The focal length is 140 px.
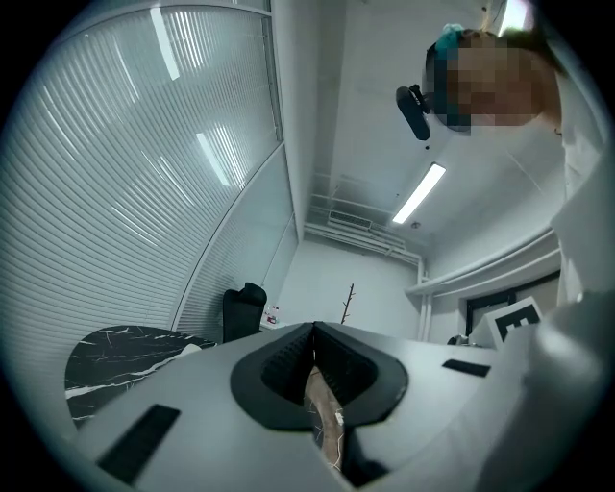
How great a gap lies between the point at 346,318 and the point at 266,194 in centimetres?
257.9

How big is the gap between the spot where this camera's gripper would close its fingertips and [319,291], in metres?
2.843

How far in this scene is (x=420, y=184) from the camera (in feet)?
4.943

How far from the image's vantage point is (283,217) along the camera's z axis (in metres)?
1.883

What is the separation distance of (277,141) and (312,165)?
53.31 inches

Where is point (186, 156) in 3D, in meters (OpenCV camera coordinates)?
(-0.540, -0.405, 0.470)

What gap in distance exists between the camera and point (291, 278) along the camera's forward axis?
2867 mm

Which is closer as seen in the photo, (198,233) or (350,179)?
(198,233)

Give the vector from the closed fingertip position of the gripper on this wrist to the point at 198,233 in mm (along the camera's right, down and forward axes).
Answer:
(-612, -125, 576)

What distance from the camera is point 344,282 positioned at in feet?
9.673

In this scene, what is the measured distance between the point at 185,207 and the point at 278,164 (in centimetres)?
100.9

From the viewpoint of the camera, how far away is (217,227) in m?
0.804

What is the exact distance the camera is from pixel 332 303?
8.984 feet

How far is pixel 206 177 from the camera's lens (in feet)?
2.038

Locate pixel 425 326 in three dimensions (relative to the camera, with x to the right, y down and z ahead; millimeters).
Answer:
(2347, 1598, 2232)

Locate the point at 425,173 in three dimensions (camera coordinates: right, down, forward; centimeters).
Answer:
(143.2, -90.3, 138.3)

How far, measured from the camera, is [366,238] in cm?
290.4

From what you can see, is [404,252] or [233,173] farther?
[404,252]

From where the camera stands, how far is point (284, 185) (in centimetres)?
162.4

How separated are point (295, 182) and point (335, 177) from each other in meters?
1.053

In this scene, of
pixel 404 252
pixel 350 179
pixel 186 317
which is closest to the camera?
pixel 186 317

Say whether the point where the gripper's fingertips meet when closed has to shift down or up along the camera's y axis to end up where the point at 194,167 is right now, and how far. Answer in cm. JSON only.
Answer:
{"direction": "up", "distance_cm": 43.0}

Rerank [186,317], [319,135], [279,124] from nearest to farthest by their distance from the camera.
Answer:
[186,317] → [279,124] → [319,135]

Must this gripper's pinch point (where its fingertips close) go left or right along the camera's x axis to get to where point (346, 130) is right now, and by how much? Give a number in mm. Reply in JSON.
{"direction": "right", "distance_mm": 537}

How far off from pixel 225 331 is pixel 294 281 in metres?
2.013

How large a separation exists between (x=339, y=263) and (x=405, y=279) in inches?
67.68
